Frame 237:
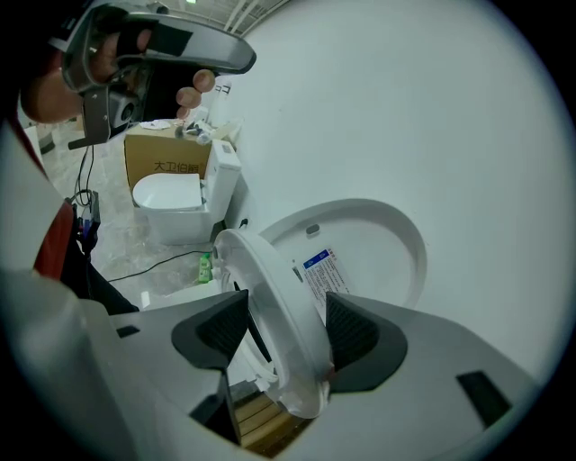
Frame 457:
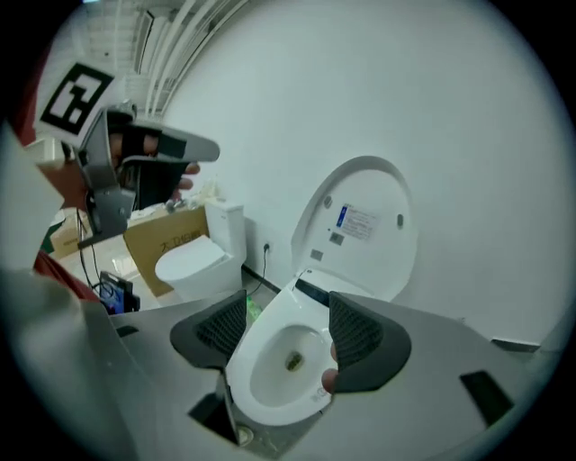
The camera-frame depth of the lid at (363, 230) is 44 cm.
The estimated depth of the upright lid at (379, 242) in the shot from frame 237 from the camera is 25 cm.
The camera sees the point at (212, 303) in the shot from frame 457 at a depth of 7 cm.
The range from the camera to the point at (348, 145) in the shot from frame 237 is 33 cm.
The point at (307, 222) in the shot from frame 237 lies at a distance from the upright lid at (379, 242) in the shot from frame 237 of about 18 cm.
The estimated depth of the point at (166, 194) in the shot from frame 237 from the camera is 61 cm.
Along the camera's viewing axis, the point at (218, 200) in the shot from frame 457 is 85 cm out.
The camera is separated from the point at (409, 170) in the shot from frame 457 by 34 cm.
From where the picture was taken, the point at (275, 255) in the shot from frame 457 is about 90 cm away.
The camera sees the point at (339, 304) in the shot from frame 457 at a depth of 8 cm.
